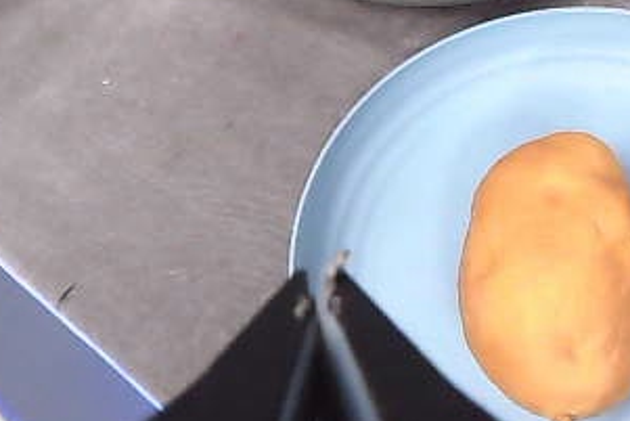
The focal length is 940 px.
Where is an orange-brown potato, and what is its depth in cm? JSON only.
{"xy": [557, 246], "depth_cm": 29.2}
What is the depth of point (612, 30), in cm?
37.1
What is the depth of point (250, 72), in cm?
43.8
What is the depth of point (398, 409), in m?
0.09
